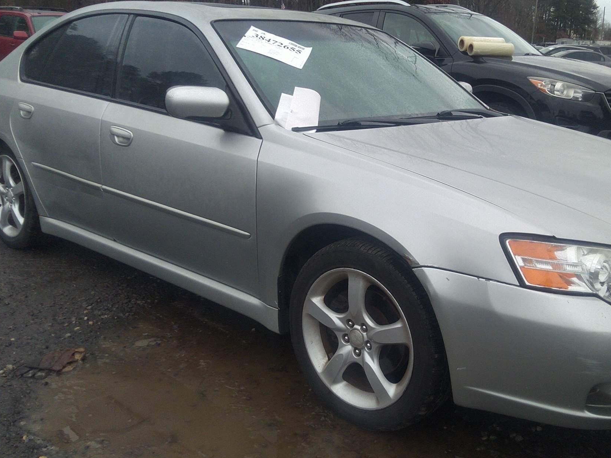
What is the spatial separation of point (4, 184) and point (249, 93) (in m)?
2.35

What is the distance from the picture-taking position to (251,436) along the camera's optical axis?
8.87 feet

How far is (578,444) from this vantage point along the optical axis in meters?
2.61

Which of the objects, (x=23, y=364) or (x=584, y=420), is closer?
(x=584, y=420)

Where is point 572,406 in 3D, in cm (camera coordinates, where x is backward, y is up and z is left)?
(-217, -56, -83)

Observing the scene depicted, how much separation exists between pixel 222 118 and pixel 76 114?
1.18m

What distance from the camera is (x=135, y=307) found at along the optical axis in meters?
3.93

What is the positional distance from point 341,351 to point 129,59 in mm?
1997

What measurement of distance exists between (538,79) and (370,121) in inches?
143

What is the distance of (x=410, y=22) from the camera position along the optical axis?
7.12 meters

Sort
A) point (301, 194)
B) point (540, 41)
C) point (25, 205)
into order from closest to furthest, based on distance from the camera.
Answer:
point (301, 194) → point (25, 205) → point (540, 41)

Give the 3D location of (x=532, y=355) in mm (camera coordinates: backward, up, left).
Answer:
(-2155, -391, -702)

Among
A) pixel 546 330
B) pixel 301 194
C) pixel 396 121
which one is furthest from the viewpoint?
pixel 396 121

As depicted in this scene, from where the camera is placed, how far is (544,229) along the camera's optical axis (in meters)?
2.22

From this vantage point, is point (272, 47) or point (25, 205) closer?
point (272, 47)

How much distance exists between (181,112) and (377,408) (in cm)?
141

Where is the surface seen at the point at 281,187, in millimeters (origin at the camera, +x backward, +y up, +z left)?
(-2812, 164, 92)

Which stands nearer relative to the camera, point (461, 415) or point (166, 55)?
point (461, 415)

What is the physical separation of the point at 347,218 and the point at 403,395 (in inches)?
25.8

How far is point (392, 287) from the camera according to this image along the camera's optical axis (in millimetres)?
2424

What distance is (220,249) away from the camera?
3.14 meters

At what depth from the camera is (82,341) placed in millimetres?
3538

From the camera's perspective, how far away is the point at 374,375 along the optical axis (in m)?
2.60
